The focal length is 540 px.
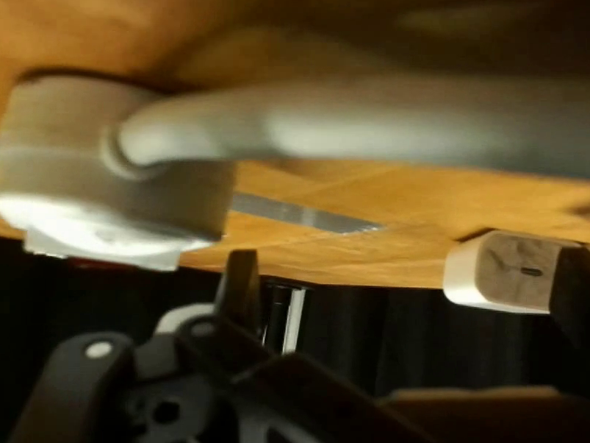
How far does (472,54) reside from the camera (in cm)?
7.7

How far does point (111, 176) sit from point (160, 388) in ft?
0.138

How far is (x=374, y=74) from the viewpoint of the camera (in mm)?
88

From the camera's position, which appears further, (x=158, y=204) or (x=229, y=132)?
(x=158, y=204)

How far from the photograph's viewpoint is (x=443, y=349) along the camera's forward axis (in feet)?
2.054

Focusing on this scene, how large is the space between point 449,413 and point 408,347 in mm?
615

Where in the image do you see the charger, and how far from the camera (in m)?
[497,269], 0.195 m

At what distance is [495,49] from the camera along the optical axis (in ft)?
0.246

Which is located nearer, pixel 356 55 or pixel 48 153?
pixel 356 55

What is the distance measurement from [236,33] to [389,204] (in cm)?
11.0

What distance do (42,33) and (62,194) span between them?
2.9cm

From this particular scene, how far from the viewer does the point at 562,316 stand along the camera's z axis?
0.500 ft

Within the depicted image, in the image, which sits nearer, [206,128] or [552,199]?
[206,128]

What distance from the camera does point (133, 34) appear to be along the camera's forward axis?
89mm

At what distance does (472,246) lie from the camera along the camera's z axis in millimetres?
204

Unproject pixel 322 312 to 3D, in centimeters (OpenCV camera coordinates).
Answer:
(4.2, 13.4, 79.0)

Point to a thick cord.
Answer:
(443, 135)

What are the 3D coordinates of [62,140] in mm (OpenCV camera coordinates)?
(-45, -16, 108)

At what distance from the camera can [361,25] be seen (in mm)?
75
